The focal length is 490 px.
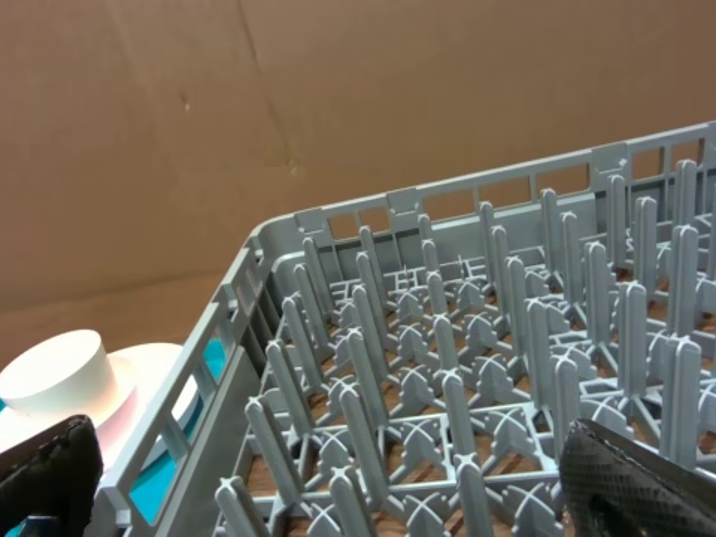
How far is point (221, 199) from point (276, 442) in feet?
1.39

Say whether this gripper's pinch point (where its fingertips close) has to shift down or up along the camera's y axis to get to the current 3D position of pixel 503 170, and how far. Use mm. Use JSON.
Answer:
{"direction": "up", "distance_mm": 124}

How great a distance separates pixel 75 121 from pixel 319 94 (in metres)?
0.32

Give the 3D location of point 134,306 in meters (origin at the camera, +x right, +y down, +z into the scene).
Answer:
(-0.305, 0.052, 0.643)

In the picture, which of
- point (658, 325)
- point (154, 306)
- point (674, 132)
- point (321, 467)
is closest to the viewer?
point (321, 467)

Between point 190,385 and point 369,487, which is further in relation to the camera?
point 190,385

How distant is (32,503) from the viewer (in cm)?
7.3

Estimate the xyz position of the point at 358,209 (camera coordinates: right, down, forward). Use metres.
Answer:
(0.000, -0.058, 0.478)

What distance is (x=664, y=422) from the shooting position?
0.823 feet

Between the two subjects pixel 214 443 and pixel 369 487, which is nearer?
pixel 369 487

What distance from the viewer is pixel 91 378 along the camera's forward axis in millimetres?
335

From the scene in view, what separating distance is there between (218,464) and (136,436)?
0.271 feet

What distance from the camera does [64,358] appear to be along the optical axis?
1.126 feet

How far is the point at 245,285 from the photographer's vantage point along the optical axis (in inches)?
16.28

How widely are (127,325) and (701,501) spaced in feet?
2.07

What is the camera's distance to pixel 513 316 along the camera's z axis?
1.167ft

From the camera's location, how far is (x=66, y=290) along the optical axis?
72.5 cm

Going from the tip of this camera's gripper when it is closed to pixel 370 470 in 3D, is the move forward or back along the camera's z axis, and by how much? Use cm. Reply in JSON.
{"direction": "forward", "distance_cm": 16.9}

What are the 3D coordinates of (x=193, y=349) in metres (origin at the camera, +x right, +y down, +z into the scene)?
(-0.105, 0.052, 0.302)

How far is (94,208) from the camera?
0.65 m

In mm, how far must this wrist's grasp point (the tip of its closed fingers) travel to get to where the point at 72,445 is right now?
46

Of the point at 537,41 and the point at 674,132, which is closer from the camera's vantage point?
the point at 674,132

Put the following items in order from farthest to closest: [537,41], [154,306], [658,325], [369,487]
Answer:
[154,306], [537,41], [658,325], [369,487]

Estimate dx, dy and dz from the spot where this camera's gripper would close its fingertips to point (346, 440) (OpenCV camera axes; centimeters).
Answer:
(-0.1, 7.5, 21.3)

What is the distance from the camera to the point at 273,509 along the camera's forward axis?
281 mm

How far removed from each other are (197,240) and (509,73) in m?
0.44

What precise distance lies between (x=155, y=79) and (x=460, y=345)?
1.513ft
